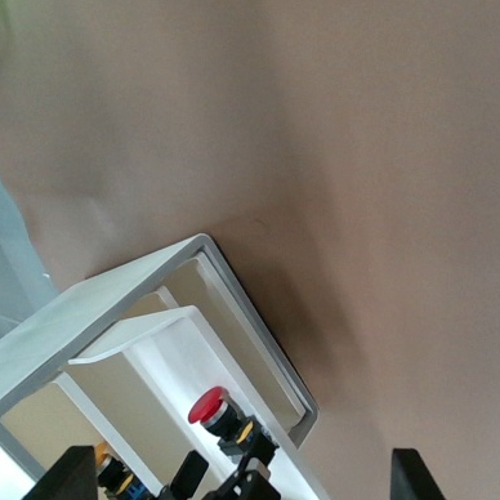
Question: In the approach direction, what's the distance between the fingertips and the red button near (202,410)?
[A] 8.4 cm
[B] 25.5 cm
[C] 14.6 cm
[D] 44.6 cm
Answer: [B] 25.5 cm

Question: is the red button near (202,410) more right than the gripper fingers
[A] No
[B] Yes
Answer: [A] No

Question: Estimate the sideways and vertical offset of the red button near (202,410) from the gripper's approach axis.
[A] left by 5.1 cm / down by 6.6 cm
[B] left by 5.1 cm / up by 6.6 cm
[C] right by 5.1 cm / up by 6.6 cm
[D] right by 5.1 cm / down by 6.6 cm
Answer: [A] left by 5.1 cm / down by 6.6 cm

